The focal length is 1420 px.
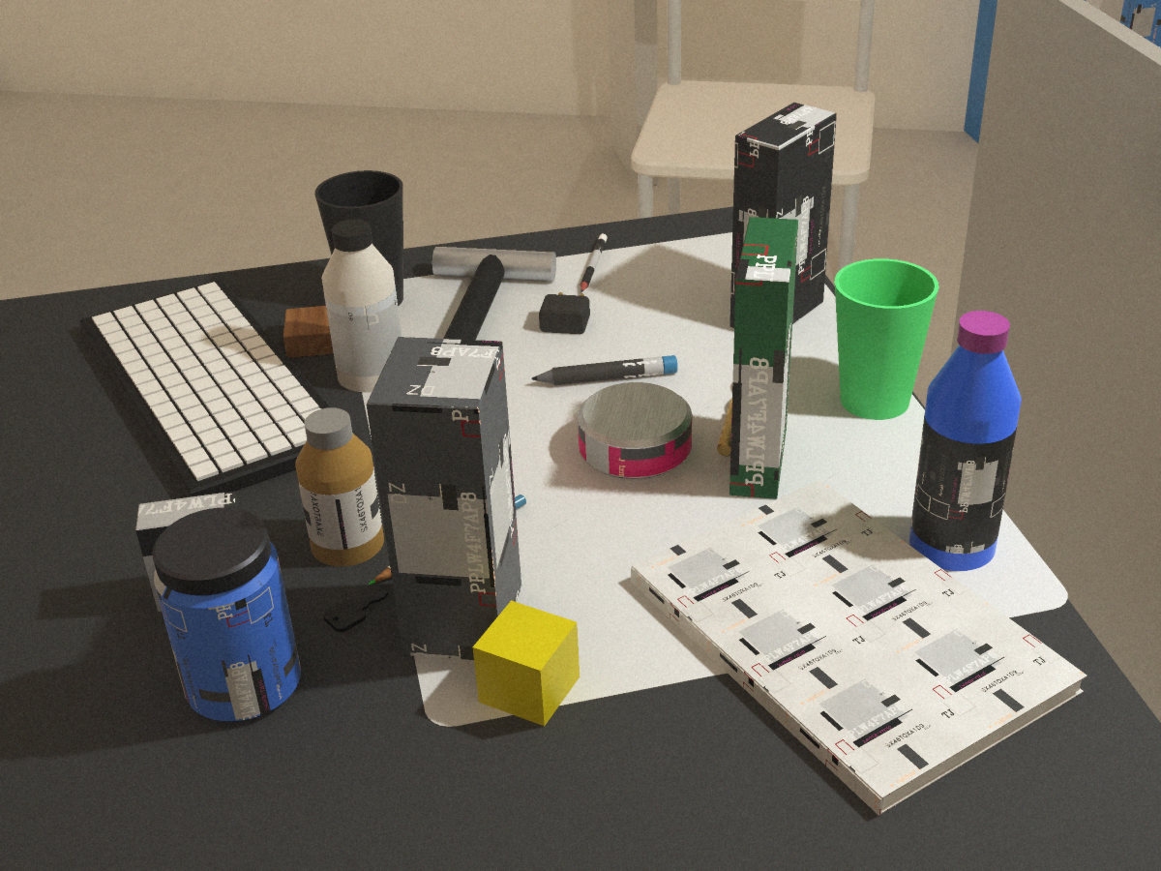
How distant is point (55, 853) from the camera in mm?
778

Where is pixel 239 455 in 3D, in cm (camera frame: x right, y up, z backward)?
(-25.5, -1.5, -105.9)

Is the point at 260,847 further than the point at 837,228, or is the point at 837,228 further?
the point at 837,228

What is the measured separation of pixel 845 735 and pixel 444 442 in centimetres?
28.2

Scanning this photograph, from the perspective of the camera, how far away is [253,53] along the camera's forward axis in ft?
13.425

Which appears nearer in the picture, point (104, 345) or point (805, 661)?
point (805, 661)

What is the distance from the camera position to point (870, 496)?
101.2cm

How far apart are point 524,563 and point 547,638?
0.133 metres

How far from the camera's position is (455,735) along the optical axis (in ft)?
2.753

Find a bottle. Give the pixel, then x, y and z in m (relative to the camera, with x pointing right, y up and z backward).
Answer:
(360,306), at (-0.171, 0.100, -1.103)

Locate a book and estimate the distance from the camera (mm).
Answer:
(856, 642), 871 mm

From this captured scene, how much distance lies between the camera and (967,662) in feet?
2.798

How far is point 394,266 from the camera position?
1.234m

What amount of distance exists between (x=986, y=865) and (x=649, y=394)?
1.446ft

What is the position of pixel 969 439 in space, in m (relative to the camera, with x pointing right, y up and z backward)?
(0.242, -0.003, -0.883)

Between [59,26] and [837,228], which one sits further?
[59,26]

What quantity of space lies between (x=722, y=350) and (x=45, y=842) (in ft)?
2.116

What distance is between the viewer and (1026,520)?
145.6 cm

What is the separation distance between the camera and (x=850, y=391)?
1.086m
